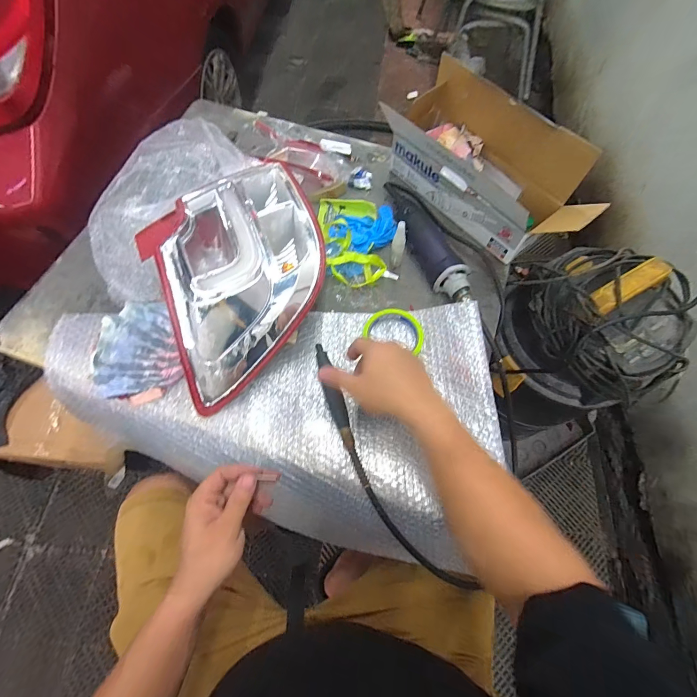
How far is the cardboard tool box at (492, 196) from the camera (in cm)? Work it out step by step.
Edge pixels: (417, 98), (581, 230)
True size ~ 37.0 cm
Apparent size = sqrt((581 - 417)**2 + (230 - 98)**2) = 211 px
Focal length ~ 350 px
Depth = focal length * true size / apparent size = 350 * 37.0 / 211 = 61.4 cm
